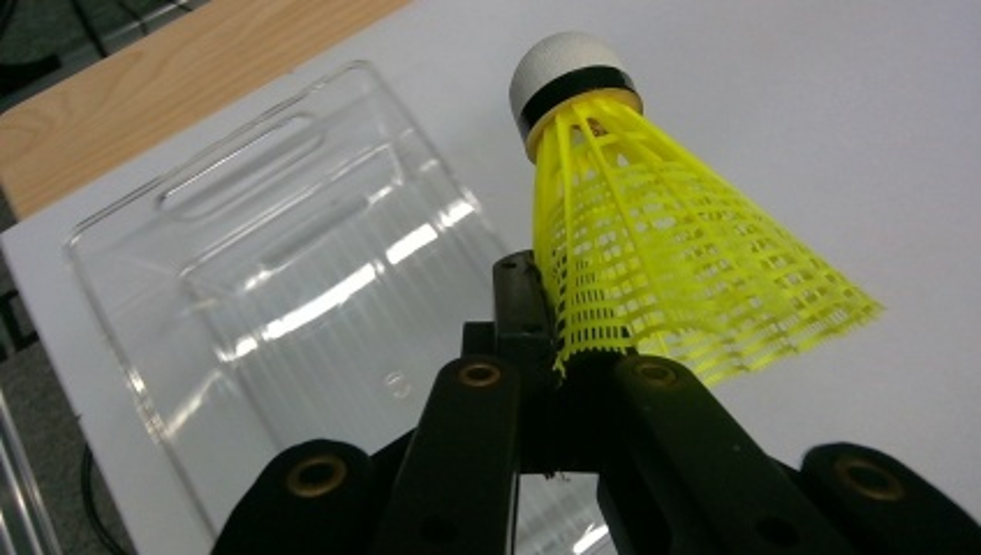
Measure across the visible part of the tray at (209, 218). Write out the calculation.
Physical span ≈ 22.0 cm
Edges: (130, 393), (468, 192)
Span in the image = √((468 - 130)² + (393 - 192)²) = 393 px
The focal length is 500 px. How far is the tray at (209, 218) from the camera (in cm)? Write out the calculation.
Depth = focal length · physical span / span in the image = 500 · 22.0 / 393 = 28.0 cm
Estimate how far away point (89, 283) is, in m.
0.288
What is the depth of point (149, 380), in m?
0.278
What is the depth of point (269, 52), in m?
0.319
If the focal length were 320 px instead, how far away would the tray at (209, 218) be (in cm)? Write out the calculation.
Depth = focal length · physical span / span in the image = 320 · 22.0 / 393 = 17.9 cm
